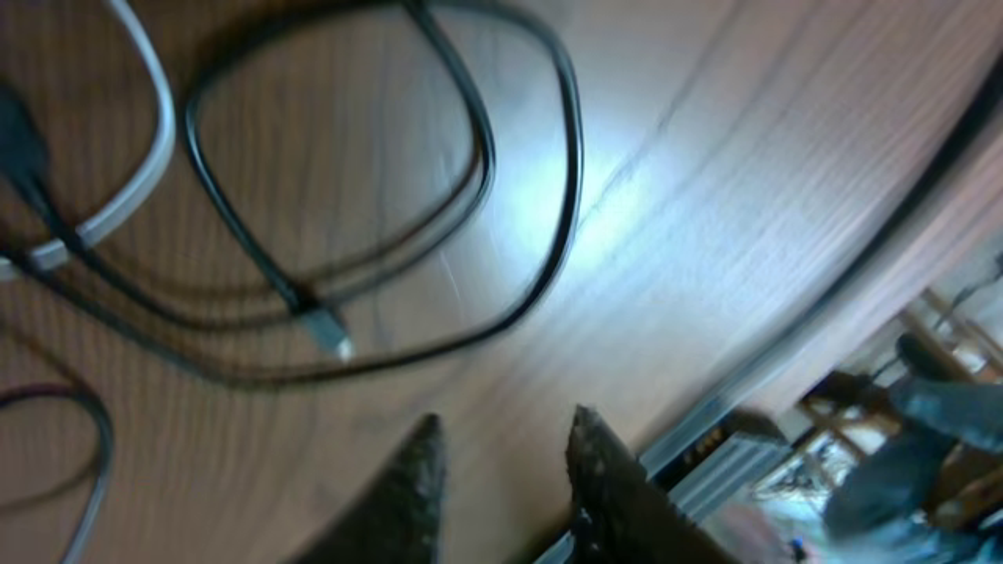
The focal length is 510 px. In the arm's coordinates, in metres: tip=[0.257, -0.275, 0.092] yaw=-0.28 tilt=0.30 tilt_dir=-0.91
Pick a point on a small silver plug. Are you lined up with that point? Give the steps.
Small silver plug: pixel (326, 329)
Going straight down, the gripper lands at: (424, 211)
Error right in the image ~ -0.042 m
Error up in the image ~ -0.049 m
Image right, in the arm's axes = (cos(yaw), sin(yaw)) = (cos(-0.28), sin(-0.28)) = (0.961, -0.276)
Image up, in the arm's axes = (-sin(yaw), cos(yaw)) = (0.276, 0.961)
Move = error right * image right + error up * image up = -0.042 * (0.961, -0.276) + (-0.049) * (0.276, 0.961) = (-0.054, -0.035) m
Goal = tip + move = (0.257, -0.275) + (-0.054, -0.035) = (0.203, -0.310) m
Length of the move = sqrt((-0.054)**2 + (-0.035)**2) = 0.064 m
Lined up (within 0.02 m)? 0.064 >= 0.02, so no
